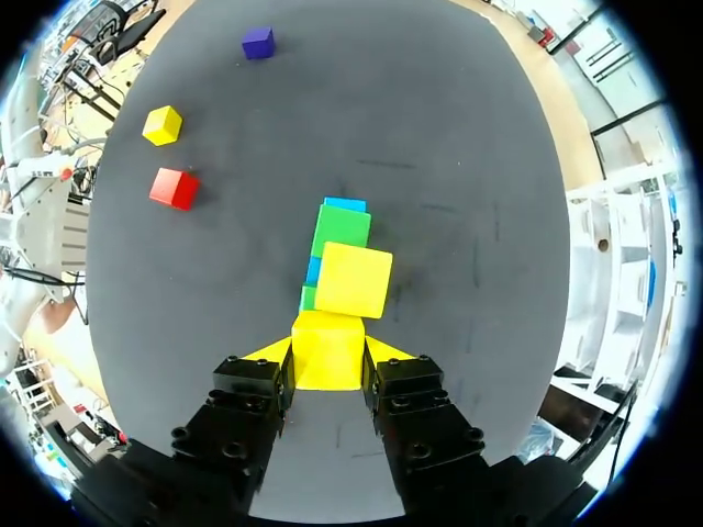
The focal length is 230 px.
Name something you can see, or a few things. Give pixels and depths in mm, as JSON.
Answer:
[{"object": "loose red cube", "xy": [174, 187], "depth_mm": 149}, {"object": "top yellow cube", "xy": [352, 280], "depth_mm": 98}]

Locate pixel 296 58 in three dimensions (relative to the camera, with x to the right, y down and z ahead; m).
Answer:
(-0.046, -0.220, 0.186)

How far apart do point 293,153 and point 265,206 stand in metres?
0.053

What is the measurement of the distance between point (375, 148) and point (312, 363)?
0.177 meters

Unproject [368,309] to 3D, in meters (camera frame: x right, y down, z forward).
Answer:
(0.013, 0.023, 0.098)

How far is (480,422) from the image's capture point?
0.628 ft

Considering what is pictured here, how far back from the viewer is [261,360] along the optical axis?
3.12 inches

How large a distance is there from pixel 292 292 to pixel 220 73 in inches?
10.38

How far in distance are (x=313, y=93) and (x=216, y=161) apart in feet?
0.373

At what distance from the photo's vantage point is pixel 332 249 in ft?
0.319

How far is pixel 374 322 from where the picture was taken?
0.187m

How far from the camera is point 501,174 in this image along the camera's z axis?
0.644ft

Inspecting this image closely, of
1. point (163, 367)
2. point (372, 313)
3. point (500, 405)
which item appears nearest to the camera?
point (372, 313)

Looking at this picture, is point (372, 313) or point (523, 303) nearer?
point (372, 313)

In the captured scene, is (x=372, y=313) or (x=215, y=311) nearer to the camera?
(x=372, y=313)

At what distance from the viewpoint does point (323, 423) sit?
0.596 feet

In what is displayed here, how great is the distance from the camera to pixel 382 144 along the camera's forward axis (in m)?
0.189

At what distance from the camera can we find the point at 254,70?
184 mm
